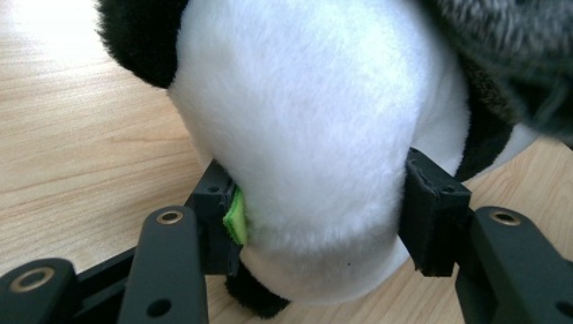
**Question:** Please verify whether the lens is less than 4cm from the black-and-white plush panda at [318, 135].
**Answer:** no

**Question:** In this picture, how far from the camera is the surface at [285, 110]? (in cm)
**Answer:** Maybe 8.5cm.

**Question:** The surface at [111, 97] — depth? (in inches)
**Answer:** I'd estimate 6.4in.

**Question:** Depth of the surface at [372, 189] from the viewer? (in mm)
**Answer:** I'd say 81mm.

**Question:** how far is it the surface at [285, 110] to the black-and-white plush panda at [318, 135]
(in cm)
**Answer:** Looks like 1.2cm.

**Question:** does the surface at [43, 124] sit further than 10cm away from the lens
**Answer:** yes

